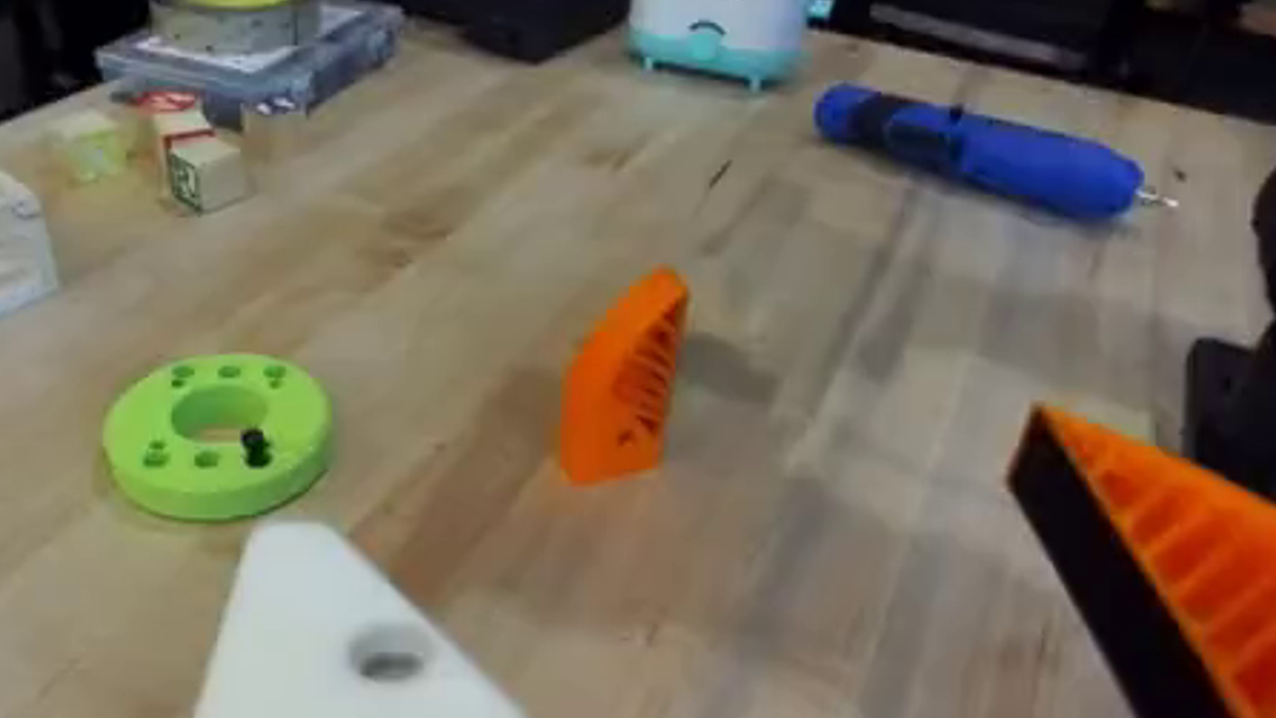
Please work out how wide the screwdriver near [1062, 173] is.
43 mm
The screwdriver near [1062, 173] — real length?
229 mm
What distance is the tape roll near [224, 12] from the camera at?
679 mm
